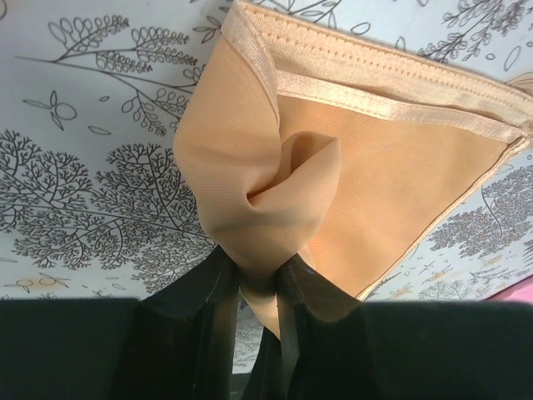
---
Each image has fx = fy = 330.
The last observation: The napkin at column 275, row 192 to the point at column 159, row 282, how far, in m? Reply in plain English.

0.107 meters

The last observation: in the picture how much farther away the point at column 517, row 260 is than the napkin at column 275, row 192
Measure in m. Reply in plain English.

About 0.215 meters.

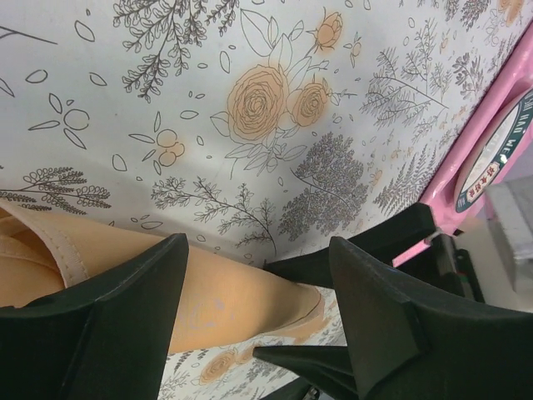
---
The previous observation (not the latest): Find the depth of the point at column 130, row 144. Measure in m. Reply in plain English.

Somewhere near 0.111 meters.

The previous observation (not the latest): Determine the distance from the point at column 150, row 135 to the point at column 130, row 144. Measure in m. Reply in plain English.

It's about 0.008 meters.

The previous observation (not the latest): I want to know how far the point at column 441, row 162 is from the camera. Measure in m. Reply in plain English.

The depth is 0.162 meters.

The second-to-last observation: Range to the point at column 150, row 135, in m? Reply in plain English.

The point at column 150, row 135 sits about 0.111 meters away.

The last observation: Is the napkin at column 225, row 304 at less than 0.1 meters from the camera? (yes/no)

no

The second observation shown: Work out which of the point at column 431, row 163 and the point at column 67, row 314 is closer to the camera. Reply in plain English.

That's the point at column 67, row 314.

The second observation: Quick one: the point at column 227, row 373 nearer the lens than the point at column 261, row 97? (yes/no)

no

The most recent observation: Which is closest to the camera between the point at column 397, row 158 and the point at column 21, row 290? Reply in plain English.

The closer one is the point at column 21, row 290.

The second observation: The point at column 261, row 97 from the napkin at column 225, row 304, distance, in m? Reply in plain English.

Roughly 0.110 meters in a straight line.

